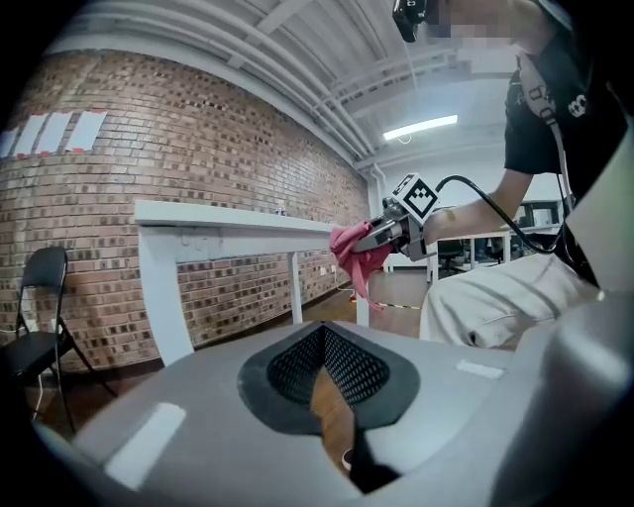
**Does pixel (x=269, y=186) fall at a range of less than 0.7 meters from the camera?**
no

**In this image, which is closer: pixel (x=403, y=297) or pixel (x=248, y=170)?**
pixel (x=248, y=170)

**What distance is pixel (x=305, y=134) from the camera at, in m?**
1.78 meters

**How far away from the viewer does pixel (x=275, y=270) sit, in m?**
1.34 meters

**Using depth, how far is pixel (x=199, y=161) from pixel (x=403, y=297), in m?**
2.42 meters

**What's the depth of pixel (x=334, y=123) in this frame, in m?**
1.90 meters

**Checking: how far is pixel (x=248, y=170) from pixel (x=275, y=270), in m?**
0.93 meters

